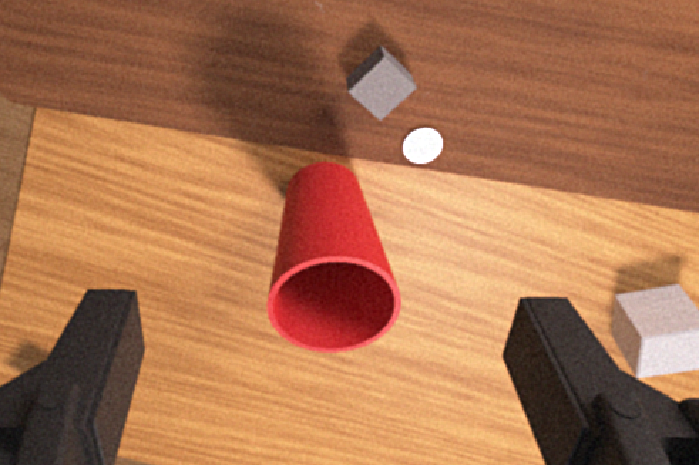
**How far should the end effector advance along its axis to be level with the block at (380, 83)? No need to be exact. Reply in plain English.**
That'd be 215 mm.

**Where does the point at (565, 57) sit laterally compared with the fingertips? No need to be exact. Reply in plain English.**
About 144 mm to the right.

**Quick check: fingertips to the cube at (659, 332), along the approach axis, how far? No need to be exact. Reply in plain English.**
That'd be 204 mm.

